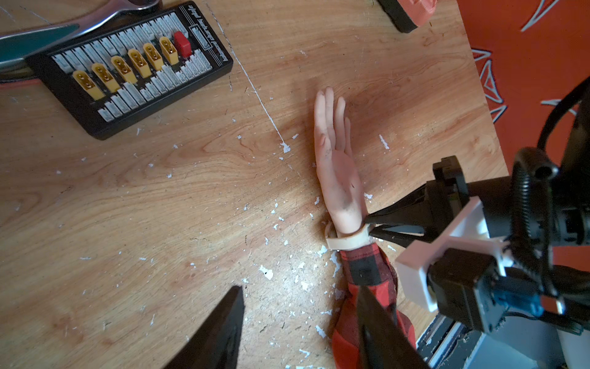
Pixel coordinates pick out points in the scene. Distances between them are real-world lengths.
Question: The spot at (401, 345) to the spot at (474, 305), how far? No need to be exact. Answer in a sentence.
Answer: The segment joining the spot at (401, 345) and the spot at (474, 305) has a length of 4in.

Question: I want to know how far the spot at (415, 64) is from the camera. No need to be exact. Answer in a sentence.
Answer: In camera coordinates, the spot at (415, 64) has a depth of 15in.

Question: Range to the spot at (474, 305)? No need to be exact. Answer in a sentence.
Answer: The camera's distance to the spot at (474, 305) comes out to 5in.

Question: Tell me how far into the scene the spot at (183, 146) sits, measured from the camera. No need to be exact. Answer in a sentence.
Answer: The spot at (183, 146) appears at a camera distance of 8in.

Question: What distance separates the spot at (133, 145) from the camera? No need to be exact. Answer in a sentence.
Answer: Measured from the camera, the spot at (133, 145) is 8in away.

